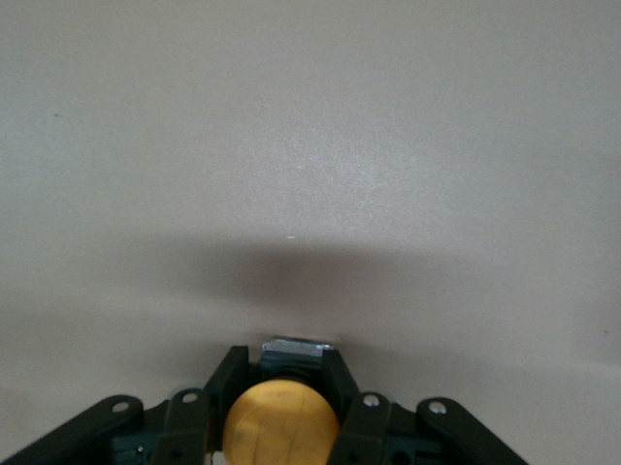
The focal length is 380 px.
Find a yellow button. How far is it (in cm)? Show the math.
Position in the image: (281, 423)
Endpoints: (225, 422), (338, 422)
Span in the image = 338 − 225 = 113 px
Physical span ≈ 3.6 cm
Depth = focal length × physical span ÷ span in the image = 380 × 3.6 ÷ 113 = 12.1 cm
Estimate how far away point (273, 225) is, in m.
0.204
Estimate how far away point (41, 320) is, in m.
0.209
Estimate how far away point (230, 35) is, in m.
0.202
